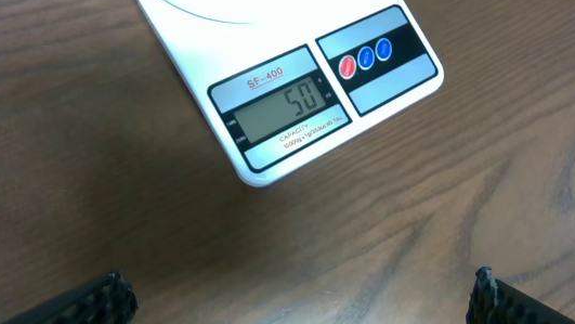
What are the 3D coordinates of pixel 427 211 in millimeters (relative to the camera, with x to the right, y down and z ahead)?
(86, 31, 212)

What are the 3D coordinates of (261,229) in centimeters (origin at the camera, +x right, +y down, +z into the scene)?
(-1.4, 3.8, 19.7)

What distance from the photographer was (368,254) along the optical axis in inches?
7.86

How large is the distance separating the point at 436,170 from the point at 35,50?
25.3 centimetres

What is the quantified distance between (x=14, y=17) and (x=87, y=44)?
44 millimetres

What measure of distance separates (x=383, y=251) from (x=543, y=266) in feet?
0.35

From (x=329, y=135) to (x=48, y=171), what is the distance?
0.15 m

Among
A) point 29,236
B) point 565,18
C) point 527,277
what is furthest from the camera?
point 565,18

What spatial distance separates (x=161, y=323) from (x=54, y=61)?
16.2 cm

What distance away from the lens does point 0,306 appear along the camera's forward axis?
0.17 metres

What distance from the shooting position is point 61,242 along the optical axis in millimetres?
183

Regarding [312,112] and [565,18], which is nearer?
[312,112]

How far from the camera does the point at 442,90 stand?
24.0cm

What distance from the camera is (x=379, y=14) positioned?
0.23m

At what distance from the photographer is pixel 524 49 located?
0.26 metres

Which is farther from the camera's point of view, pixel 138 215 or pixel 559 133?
pixel 559 133

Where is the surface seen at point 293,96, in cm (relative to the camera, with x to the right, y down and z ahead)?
(0.4, -3.7, 20.5)

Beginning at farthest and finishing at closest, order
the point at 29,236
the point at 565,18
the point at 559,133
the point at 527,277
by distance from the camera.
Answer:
the point at 565,18
the point at 559,133
the point at 527,277
the point at 29,236

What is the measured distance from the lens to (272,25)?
0.698 ft

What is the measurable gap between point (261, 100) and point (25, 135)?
13.0 cm

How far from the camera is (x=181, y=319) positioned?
7.03 inches

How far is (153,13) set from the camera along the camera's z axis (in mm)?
206
